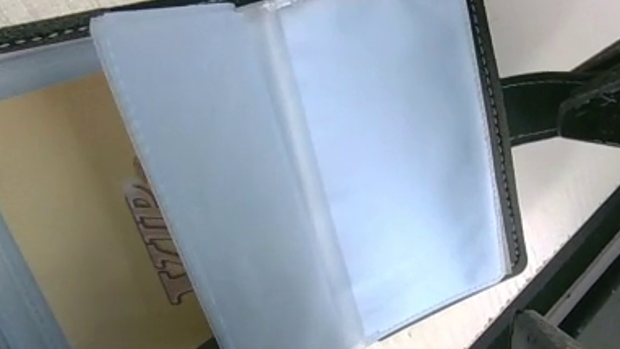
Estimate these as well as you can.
Query: If a marble started at the tan credit card located at <52, 150> and rolled straight toward the right edge of the photo, would it cross the photo's centre line?
Result: Yes.
Query: Judging by the camera image, is 'the gripper is not to the right of the tan credit card located at <52, 150>' false or true?
Result: False.
